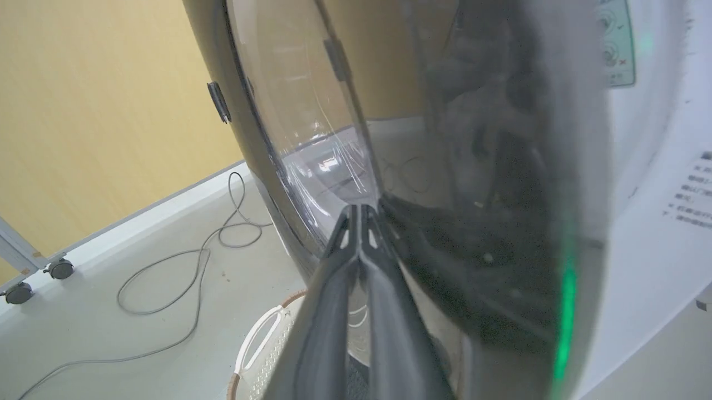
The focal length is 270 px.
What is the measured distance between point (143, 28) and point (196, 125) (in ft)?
1.064

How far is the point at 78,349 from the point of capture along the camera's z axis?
2.069ft

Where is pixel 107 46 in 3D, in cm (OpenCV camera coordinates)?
(-71.3, -43.7, 73.8)

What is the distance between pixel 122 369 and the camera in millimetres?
585

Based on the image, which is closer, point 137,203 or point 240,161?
point 137,203

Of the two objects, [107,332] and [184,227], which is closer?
[107,332]

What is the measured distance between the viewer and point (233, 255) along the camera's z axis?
2.714 ft

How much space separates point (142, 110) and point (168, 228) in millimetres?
412

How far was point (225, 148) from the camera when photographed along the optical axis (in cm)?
109.0

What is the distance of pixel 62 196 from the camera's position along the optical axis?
78.4 cm

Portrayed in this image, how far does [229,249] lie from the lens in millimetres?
854

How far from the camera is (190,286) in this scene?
2.471ft

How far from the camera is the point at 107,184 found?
0.859 metres

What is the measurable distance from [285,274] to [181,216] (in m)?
0.571

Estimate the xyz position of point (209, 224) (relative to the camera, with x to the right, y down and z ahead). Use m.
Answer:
(-0.520, 0.091, 0.964)

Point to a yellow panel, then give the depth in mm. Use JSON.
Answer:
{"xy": [112, 111], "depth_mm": 803}

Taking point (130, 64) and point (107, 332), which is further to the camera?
point (130, 64)

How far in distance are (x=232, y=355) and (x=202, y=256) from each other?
36.8cm
